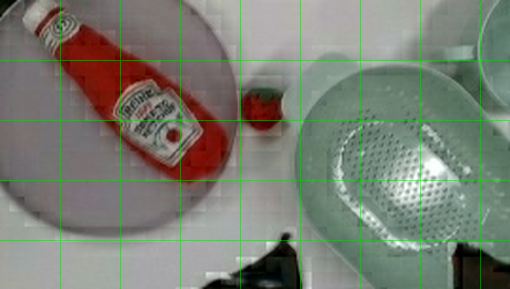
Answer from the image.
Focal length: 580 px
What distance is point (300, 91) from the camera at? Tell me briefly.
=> I'd say 0.533 m.
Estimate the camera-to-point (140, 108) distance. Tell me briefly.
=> 0.518 m, roughly.
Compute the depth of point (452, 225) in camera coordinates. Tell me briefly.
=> It's 0.536 m away.
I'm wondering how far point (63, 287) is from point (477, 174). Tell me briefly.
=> I get 0.409 m.
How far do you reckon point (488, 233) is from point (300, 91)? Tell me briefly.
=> About 0.214 m, straight-line.
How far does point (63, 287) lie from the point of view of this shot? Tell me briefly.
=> Estimated at 0.575 m.
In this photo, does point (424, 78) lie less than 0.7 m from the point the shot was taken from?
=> Yes.
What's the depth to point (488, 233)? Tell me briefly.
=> 0.525 m.
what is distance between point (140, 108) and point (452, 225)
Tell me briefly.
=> Somewhere around 0.304 m.
